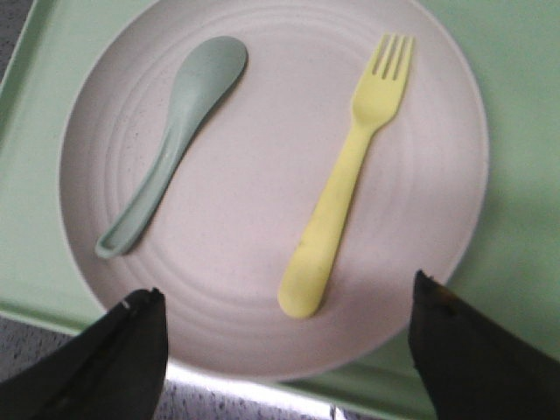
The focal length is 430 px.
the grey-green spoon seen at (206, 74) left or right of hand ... left
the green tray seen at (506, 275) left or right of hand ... right
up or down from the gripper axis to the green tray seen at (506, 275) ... down
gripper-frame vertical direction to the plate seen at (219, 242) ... down
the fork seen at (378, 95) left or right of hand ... right
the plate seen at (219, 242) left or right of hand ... left
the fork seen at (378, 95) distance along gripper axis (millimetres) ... 150
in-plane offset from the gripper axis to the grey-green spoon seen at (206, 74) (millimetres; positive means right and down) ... -46, -51
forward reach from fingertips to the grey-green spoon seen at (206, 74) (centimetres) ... 16.6
